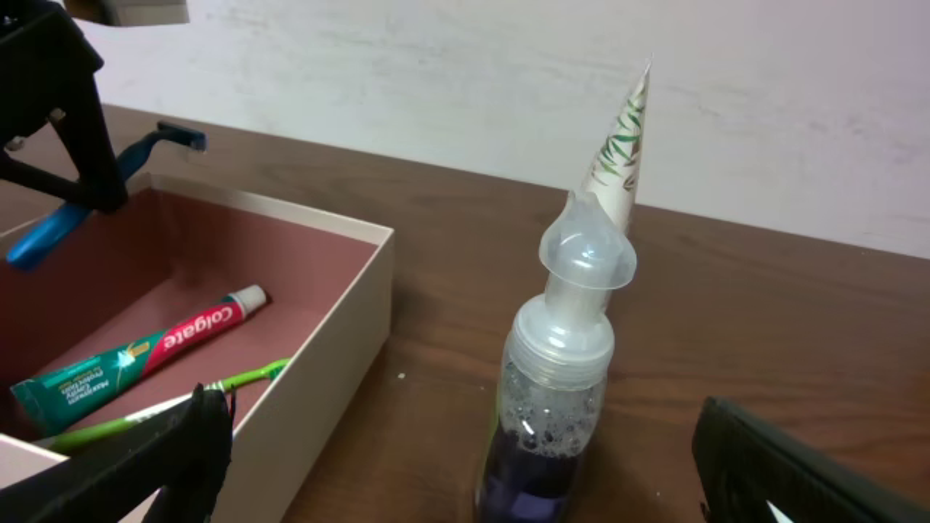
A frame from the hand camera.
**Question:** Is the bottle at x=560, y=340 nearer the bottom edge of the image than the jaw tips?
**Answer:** No.

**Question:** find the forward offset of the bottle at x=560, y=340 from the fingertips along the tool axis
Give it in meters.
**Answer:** About 0.071 m.

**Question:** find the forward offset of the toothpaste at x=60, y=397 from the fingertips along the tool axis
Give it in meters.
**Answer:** About 0.134 m.

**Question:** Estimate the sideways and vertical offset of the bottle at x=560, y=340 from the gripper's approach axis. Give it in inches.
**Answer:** 1.4 in to the right, 1.0 in down.

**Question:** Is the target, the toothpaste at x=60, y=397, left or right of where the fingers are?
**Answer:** Left.

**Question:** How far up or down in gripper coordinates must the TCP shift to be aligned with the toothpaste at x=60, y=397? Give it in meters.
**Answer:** 0.110 m down.

